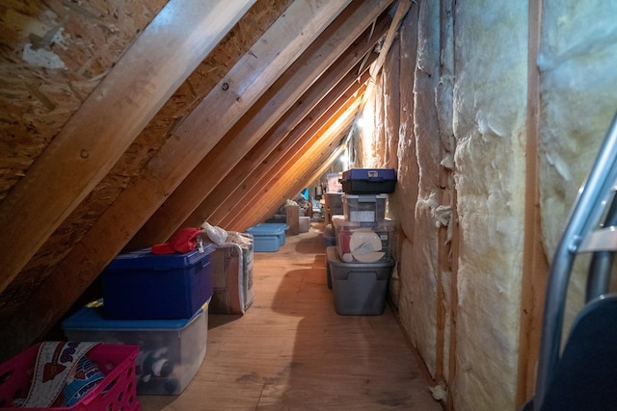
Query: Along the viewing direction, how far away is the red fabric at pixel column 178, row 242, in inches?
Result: 51.4 in
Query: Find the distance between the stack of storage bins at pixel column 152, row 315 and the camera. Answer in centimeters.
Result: 124.6 cm
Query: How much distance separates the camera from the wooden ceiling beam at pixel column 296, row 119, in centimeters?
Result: 179.9 cm
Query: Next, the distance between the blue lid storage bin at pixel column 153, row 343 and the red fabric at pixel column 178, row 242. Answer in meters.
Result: 0.361 m
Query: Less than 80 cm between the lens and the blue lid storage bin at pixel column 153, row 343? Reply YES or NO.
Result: NO
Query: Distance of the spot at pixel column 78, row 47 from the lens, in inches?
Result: 28.3 in
